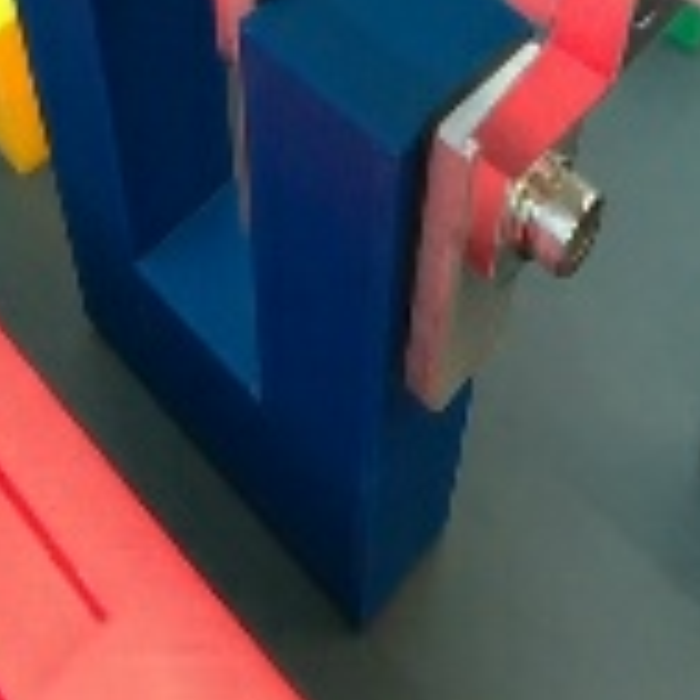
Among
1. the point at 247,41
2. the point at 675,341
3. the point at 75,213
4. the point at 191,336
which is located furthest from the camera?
the point at 675,341

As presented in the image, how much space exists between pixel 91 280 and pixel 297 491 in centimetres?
7.4

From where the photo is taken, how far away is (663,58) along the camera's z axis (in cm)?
29.4

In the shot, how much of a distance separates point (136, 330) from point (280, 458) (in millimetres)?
53

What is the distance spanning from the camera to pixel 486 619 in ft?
0.627

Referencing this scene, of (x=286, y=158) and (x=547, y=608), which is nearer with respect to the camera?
(x=286, y=158)

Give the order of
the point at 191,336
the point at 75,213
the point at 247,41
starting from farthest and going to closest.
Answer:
the point at 75,213
the point at 191,336
the point at 247,41

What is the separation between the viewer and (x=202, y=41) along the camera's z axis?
0.186 m

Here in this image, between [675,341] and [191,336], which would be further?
[675,341]

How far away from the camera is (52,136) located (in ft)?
0.652

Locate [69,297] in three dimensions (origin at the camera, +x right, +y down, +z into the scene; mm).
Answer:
(-77, -11, 236)

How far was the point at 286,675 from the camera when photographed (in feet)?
0.601

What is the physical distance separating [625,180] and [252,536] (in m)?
0.140

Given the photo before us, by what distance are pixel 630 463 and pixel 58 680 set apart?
143 mm

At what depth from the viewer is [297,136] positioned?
13.0cm

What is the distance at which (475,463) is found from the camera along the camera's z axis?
0.212 m

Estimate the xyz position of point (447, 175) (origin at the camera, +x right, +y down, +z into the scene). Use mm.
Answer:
(13, -17, 118)

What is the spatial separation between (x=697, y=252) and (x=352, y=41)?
15.6 cm

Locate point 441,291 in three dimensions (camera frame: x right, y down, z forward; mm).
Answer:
(13, -6, 128)

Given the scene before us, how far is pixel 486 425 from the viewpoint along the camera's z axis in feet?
0.714

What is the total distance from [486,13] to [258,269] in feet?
0.166

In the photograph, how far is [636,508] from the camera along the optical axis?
0.206m
